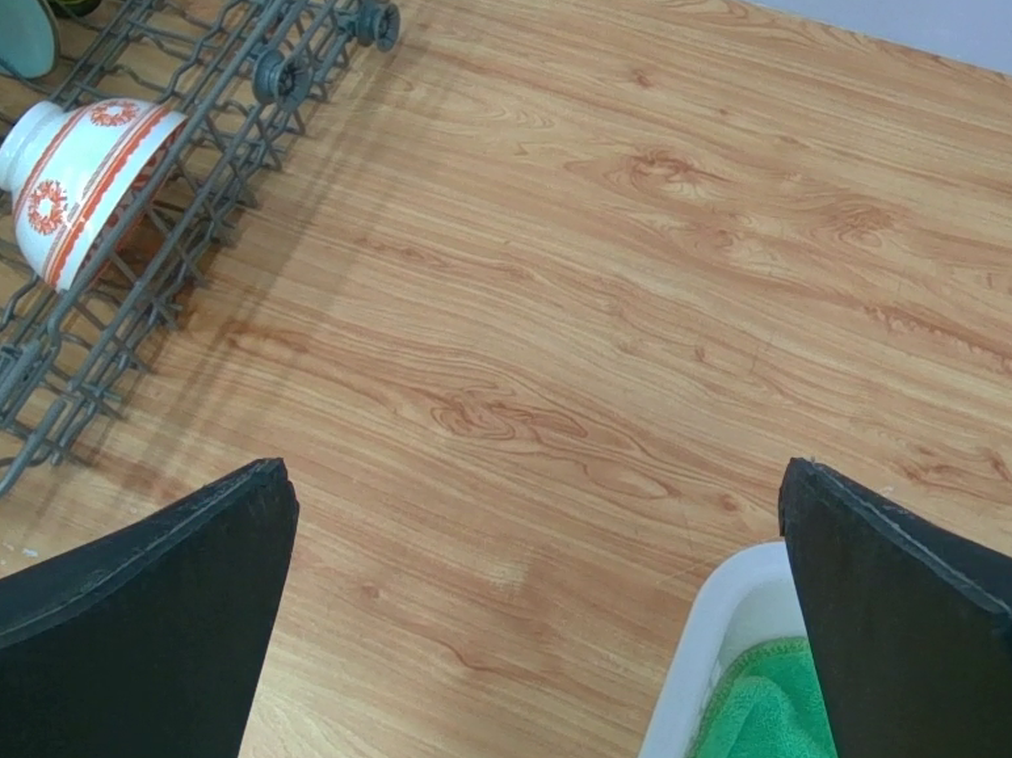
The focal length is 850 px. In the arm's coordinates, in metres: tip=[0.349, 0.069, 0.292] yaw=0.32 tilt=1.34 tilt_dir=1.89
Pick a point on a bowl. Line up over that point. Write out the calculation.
Bowl: pixel (82, 155)
Going straight down, the gripper lands at: (543, 679)
Gap right in the picture ≈ -0.214 m
Gap up in the picture ≈ 0.216 m
Picture right, in the arm's axes = (cos(yaw), sin(yaw)) = (cos(0.32), sin(0.32)) = (0.949, 0.315)
Picture up, in the arm's axes = (-sin(yaw), cos(yaw)) = (-0.315, 0.949)
Move = gap right × picture right + gap up × picture up = -0.214 × (0.949, 0.315) + 0.216 × (-0.315, 0.949) = (-0.271, 0.138) m
New position = tip + move = (0.349, 0.069) + (-0.271, 0.138) = (0.078, 0.207) m
Length of the move = √((-0.271)² + 0.138²) = 0.304 m
Lined up before the move (within 0.02 m)? 0.304 ≥ 0.02, so no
